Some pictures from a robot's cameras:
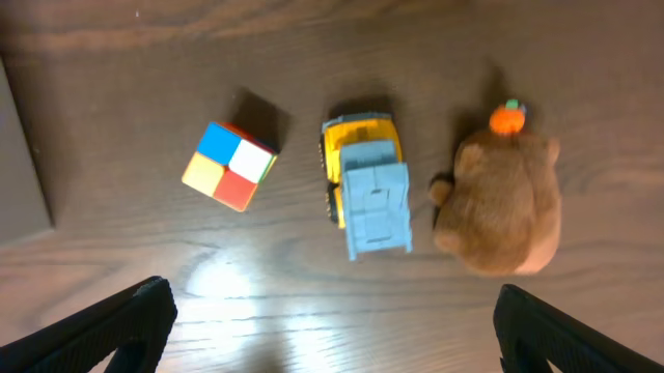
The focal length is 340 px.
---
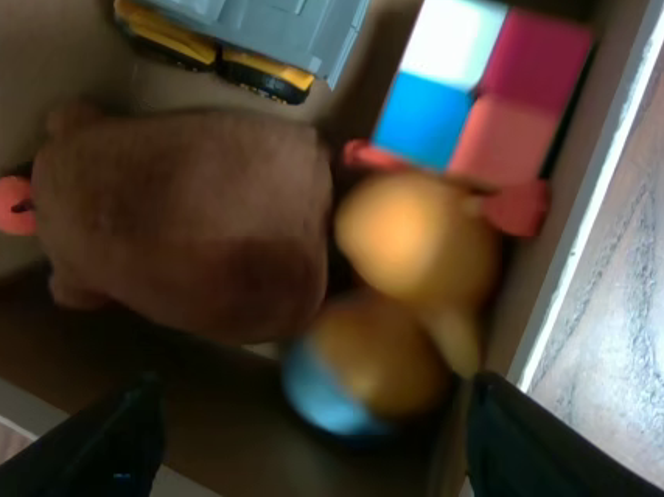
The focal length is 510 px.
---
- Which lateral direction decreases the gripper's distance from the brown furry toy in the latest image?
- left
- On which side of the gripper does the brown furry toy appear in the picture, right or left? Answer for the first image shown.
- right
